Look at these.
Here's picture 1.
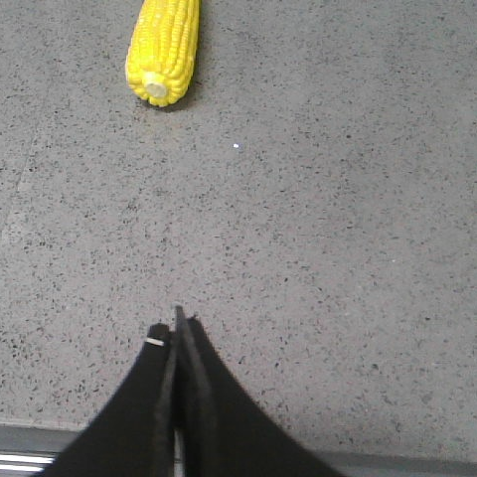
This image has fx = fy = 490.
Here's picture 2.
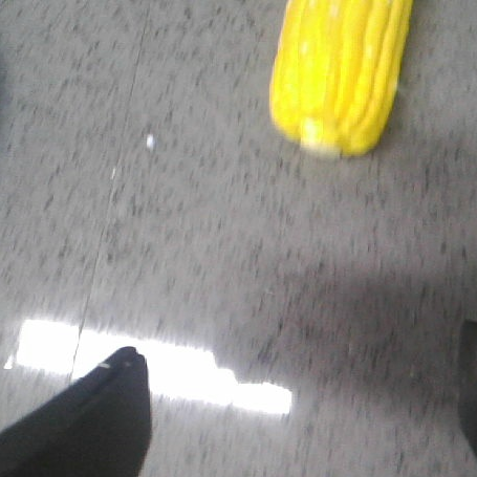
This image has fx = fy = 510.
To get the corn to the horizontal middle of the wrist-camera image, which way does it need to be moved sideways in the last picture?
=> left
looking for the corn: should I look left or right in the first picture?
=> left
